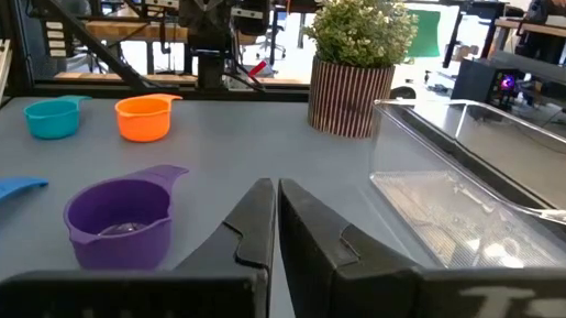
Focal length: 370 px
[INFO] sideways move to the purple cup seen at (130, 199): left 0.115 metres
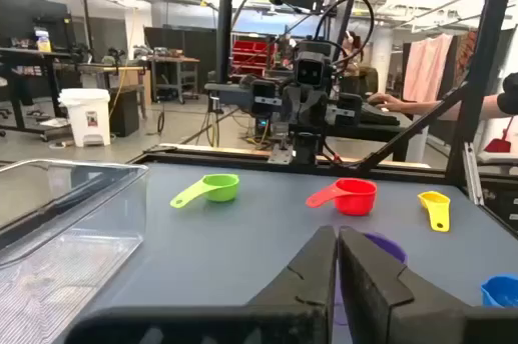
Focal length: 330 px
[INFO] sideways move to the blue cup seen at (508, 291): right 0.217 metres
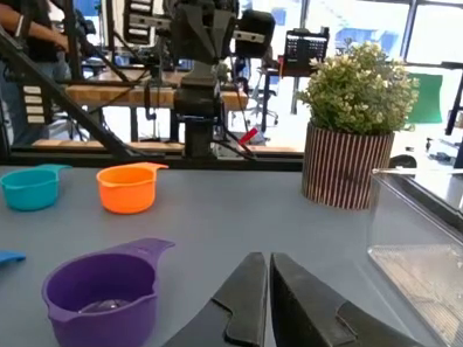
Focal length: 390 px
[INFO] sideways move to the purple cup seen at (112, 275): left 0.115 metres
